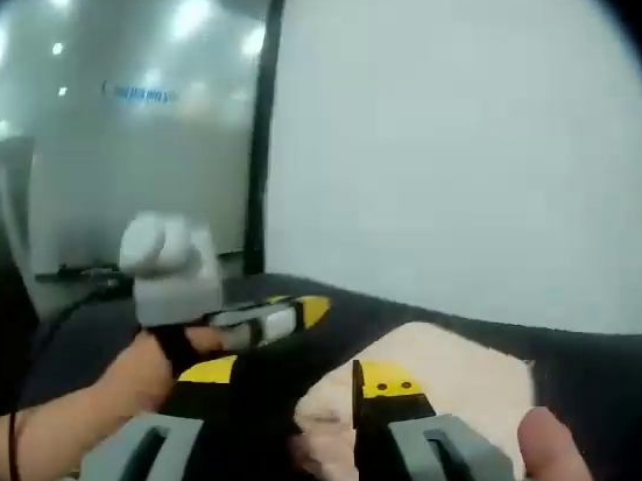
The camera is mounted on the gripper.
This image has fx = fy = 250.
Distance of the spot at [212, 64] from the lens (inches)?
25.5
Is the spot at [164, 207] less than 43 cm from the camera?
No
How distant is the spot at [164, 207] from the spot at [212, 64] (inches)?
21.3
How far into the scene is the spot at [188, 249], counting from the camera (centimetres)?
16.1
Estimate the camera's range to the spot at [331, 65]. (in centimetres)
62.3
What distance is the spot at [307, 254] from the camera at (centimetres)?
74.4
